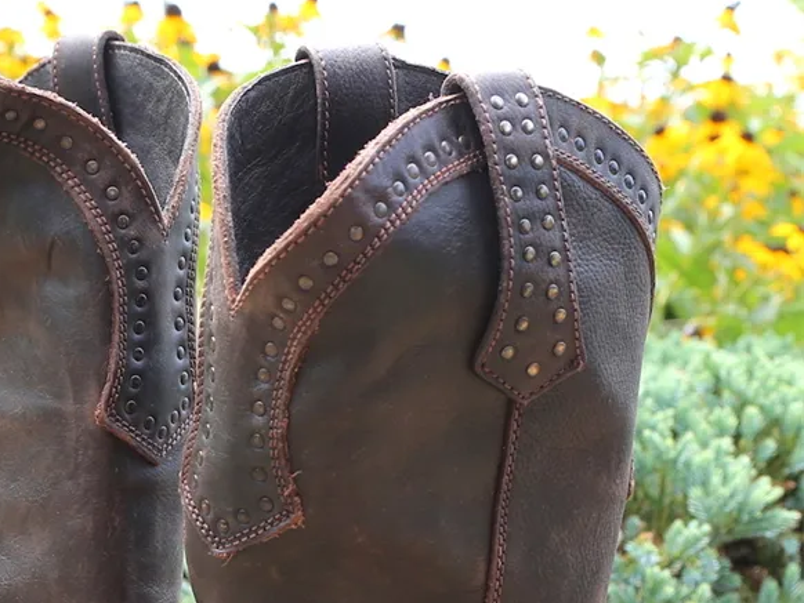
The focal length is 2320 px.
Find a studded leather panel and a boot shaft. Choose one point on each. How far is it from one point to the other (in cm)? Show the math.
Studded leather panel: at (348, 242), depth ≈ 75.2 cm
Boot shaft: at (399, 554), depth ≈ 78.9 cm
Gap in the image plane ≈ 10.1 cm
Depth gap = 78.9 - 75.2 = 3.7 cm
Straight-line distance = sqrt(gap in the image plane^2 + depth gap^2) = sqrt(10.1^2 + 3.7^2) = 10.8 cm
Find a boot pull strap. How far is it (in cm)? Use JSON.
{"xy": [524, 239], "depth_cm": 75.5}
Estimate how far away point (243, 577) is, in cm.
80.2
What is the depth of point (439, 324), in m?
0.761
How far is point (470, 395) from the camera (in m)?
0.772
